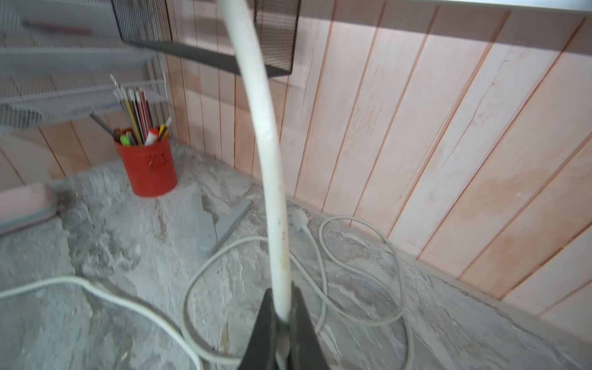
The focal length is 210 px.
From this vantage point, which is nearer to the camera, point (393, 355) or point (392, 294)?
point (393, 355)

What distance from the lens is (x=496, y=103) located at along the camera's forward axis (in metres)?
0.28

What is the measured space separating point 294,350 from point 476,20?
39.5 centimetres

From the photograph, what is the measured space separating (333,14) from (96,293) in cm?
52.1

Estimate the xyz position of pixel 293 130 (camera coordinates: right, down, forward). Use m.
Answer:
(0.020, -0.107, 0.459)

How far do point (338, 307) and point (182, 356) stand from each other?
21.4 centimetres

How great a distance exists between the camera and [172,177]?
0.46m

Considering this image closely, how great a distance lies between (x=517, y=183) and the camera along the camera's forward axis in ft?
0.99

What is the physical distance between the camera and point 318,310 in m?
0.30

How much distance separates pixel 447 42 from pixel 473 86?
6.9 centimetres

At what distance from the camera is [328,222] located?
444 millimetres

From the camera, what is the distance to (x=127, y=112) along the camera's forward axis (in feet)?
1.30

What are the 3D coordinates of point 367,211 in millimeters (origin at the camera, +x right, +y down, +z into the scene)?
(179, 59, 444)

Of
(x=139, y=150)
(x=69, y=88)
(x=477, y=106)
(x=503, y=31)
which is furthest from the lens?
(x=69, y=88)

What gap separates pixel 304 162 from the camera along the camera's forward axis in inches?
18.76

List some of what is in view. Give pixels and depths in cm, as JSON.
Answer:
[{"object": "red pencil cup", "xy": [149, 166], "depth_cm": 40.7}, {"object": "white plug", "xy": [300, 219], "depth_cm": 41.1}]

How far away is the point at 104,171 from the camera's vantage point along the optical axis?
49.3cm

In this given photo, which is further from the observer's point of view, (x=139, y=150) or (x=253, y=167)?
(x=253, y=167)
